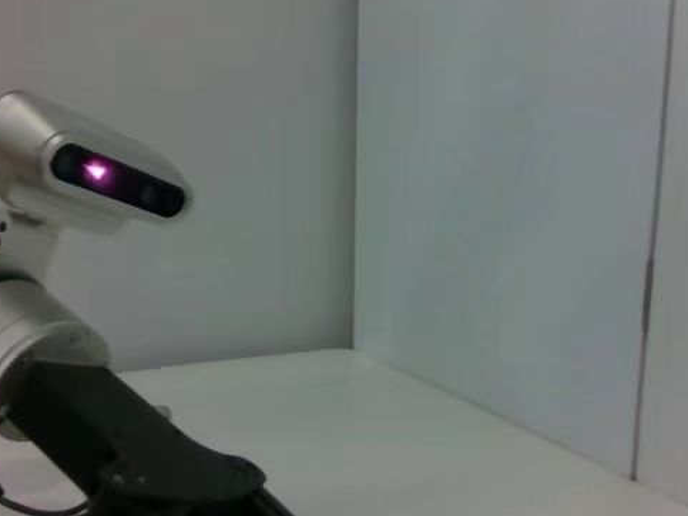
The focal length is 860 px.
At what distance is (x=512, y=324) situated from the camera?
726 millimetres

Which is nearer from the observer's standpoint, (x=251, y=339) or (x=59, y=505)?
(x=59, y=505)

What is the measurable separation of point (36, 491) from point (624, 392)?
414 mm

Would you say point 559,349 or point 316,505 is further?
point 559,349

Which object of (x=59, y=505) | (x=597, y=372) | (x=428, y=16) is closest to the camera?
(x=59, y=505)

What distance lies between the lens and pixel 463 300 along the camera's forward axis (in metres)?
0.780

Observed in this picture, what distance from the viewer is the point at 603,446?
0.652 m

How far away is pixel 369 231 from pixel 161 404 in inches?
11.31

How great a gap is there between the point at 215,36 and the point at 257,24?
44mm

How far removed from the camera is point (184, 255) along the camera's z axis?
85.4 centimetres

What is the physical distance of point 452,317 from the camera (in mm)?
797

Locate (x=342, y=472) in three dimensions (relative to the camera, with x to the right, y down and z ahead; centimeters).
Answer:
(-0.1, 15.4, 61.4)

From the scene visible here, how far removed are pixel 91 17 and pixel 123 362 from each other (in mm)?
321

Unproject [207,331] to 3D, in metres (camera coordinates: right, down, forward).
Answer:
(-0.140, 0.075, 0.882)

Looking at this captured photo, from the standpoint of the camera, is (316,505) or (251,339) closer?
(316,505)

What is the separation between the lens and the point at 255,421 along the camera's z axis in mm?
717

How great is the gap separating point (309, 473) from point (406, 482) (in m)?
0.069

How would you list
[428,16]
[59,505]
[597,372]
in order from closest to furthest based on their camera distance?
[59,505]
[597,372]
[428,16]

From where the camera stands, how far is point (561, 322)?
677 mm

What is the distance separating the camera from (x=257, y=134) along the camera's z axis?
86.8 cm

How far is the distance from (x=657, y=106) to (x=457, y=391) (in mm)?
327

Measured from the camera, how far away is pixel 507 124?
0.712 m

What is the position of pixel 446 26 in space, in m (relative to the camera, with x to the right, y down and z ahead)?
(0.091, -0.204, 0.773)
